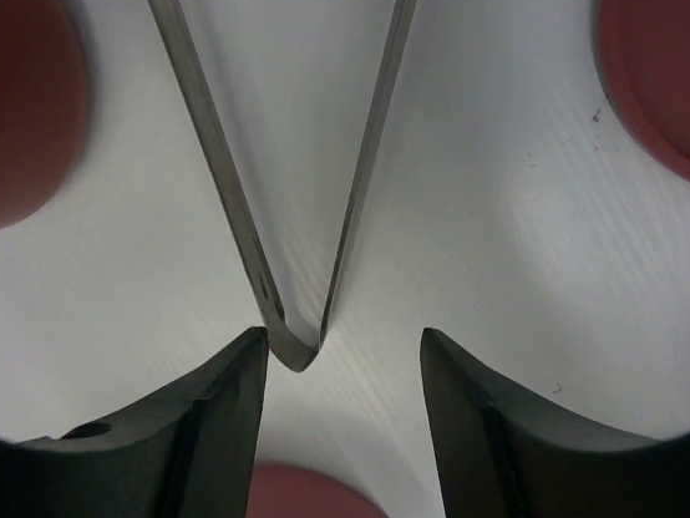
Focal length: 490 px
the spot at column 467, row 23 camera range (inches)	7.4
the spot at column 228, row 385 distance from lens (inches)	3.9
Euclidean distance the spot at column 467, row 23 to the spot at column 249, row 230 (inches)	5.0
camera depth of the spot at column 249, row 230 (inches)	9.0
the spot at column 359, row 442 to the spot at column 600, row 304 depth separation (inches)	1.8
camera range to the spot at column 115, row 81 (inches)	8.7
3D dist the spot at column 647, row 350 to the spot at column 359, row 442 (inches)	5.7
